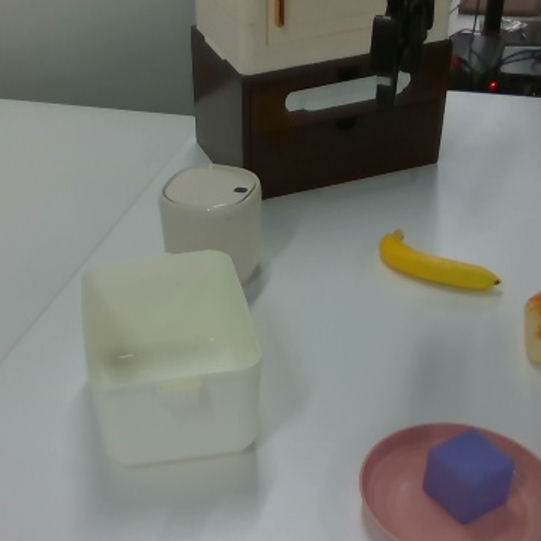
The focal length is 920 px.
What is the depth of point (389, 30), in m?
0.97
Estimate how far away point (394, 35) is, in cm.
97.2
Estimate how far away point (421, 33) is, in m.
1.06
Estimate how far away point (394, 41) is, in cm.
97.7
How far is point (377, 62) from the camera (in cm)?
100.8
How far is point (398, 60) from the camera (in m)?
1.01
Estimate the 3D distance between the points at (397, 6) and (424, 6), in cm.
5.3
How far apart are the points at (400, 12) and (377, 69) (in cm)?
6.3
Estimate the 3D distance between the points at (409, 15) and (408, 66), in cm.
10.7
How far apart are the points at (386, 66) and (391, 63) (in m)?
0.006
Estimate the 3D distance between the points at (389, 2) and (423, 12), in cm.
5.6
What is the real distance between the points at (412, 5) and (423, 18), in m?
0.03
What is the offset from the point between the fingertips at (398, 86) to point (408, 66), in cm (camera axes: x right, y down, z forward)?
1.7, -3.1, 2.7
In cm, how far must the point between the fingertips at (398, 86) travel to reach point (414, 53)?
4.9
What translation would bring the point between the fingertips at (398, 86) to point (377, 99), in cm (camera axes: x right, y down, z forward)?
-3.3, 2.5, -3.7
